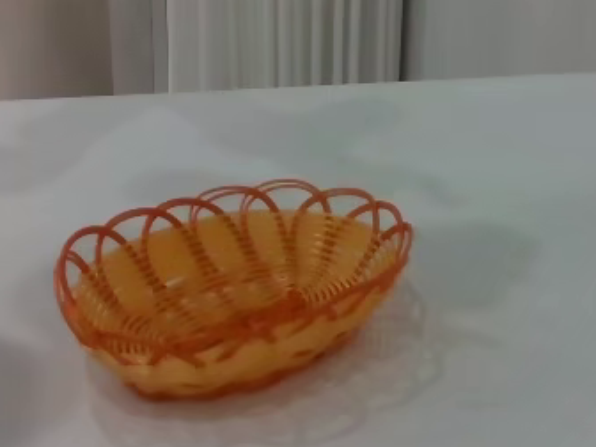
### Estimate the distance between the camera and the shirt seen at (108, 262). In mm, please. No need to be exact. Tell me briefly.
No shirt in view, so I can't say.

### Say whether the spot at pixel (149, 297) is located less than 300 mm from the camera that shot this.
No

